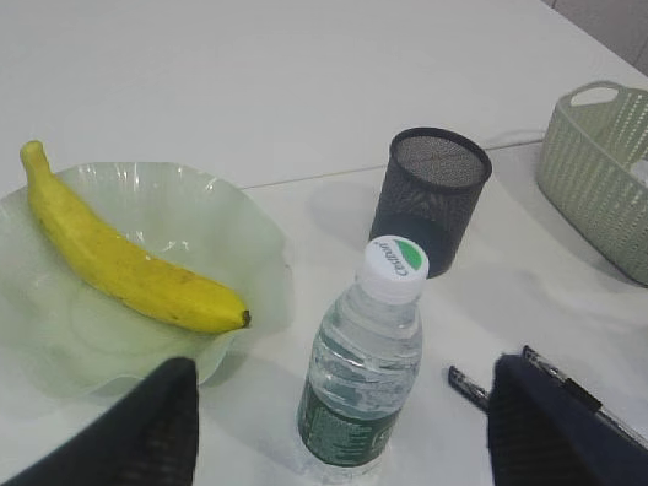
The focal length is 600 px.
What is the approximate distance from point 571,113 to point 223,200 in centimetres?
37.5

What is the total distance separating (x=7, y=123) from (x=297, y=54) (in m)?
0.354

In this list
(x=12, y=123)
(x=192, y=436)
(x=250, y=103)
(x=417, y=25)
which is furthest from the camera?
(x=417, y=25)

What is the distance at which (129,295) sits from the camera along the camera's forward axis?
0.433 m

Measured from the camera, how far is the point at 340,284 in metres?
0.505

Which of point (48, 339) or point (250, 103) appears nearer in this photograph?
point (48, 339)

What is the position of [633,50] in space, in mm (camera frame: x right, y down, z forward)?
(830, -514, 1616)

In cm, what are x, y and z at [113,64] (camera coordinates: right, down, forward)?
(-24.1, -20.5, 70.1)

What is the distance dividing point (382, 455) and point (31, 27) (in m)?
0.646

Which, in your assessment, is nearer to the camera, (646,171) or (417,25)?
(646,171)

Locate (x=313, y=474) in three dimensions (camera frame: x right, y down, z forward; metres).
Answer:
(-0.006, 0.143, 0.376)

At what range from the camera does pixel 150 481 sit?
0.094 meters

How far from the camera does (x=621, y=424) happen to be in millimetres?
444

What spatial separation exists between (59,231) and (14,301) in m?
0.058

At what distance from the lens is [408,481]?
0.389 meters

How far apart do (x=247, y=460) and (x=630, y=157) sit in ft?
1.758

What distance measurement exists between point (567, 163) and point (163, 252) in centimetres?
38.8

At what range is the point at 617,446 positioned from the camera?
0.276 ft

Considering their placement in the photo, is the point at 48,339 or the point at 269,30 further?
the point at 269,30

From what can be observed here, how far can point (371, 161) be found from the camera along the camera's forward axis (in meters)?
0.639

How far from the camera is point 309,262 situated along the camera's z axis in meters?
0.519

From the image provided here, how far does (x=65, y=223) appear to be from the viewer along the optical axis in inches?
17.39

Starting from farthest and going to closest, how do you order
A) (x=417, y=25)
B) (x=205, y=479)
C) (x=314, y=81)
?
1. (x=417, y=25)
2. (x=314, y=81)
3. (x=205, y=479)
